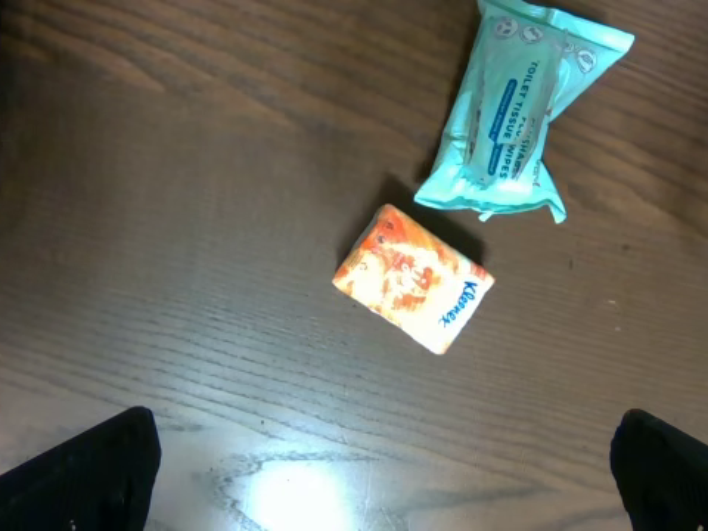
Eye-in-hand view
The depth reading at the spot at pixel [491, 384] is 295 mm.
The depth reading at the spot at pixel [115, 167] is 272 mm.
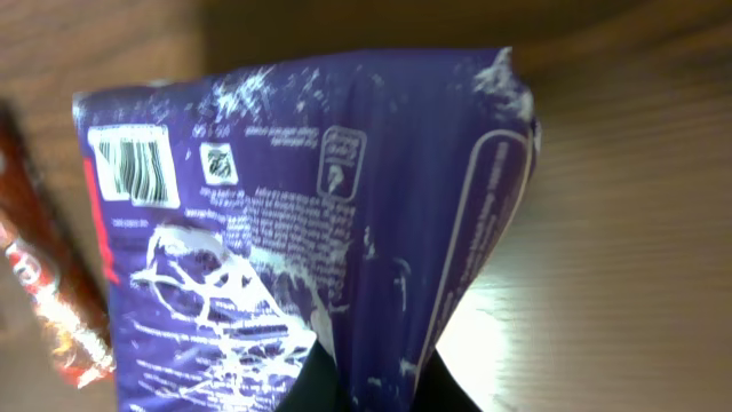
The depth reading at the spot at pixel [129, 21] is 156 mm.
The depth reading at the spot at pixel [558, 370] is 162 mm.
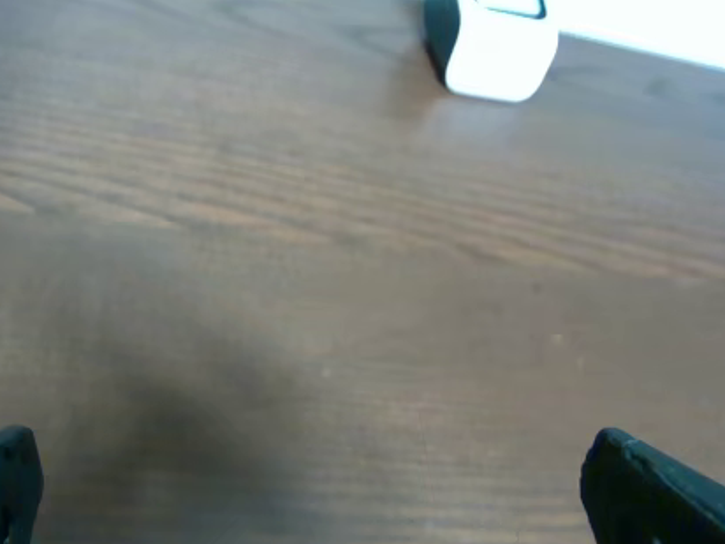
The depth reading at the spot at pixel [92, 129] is 329 mm.
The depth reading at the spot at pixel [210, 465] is 233 mm.
